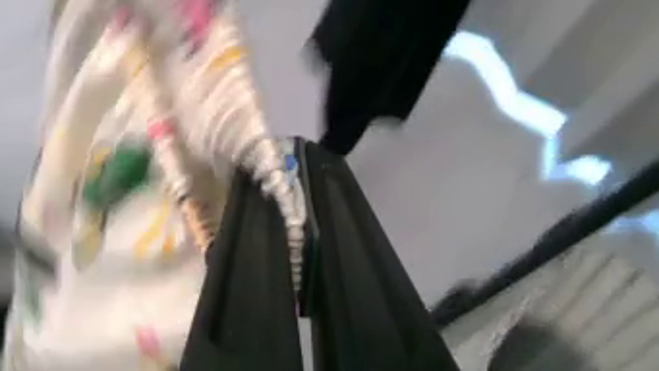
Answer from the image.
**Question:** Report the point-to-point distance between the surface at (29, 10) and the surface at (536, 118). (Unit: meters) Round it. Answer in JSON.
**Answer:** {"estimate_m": 1.2}

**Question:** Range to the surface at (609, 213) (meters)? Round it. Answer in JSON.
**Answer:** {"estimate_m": 0.7}

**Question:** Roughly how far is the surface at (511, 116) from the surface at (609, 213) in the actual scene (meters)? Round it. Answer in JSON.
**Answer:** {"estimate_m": 0.9}

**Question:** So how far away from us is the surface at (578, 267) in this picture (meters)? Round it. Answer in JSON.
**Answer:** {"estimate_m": 0.8}

